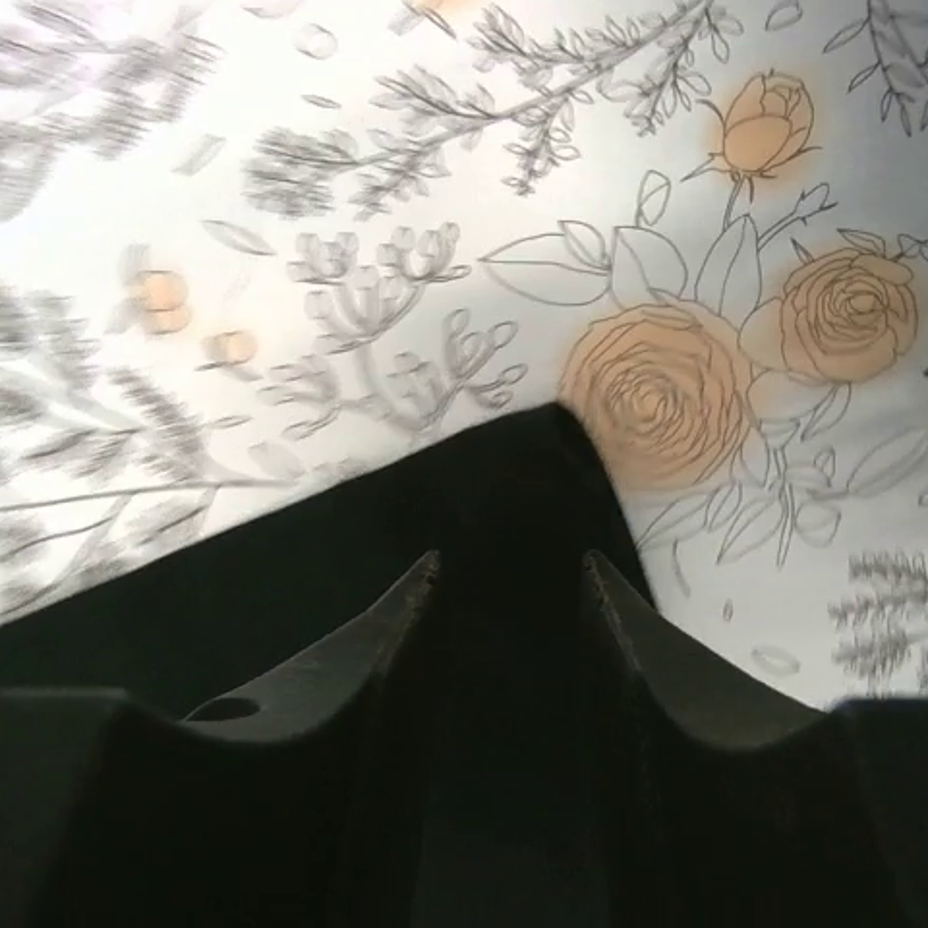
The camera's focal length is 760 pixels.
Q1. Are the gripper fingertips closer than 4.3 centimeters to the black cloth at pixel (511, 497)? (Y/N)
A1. Y

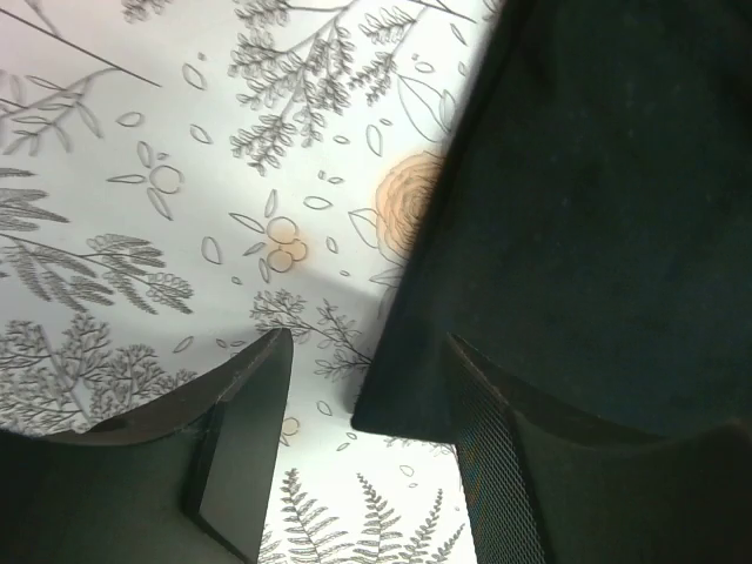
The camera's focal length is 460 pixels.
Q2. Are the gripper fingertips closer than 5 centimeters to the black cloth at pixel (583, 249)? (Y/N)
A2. N

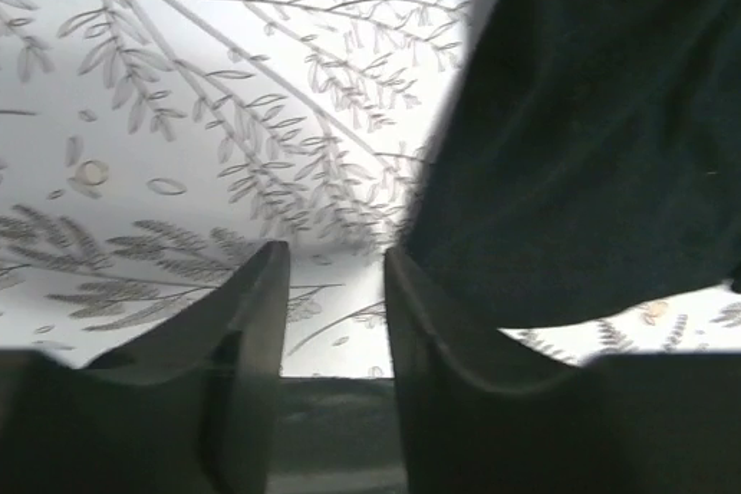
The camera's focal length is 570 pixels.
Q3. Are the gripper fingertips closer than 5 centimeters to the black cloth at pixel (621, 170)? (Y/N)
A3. N

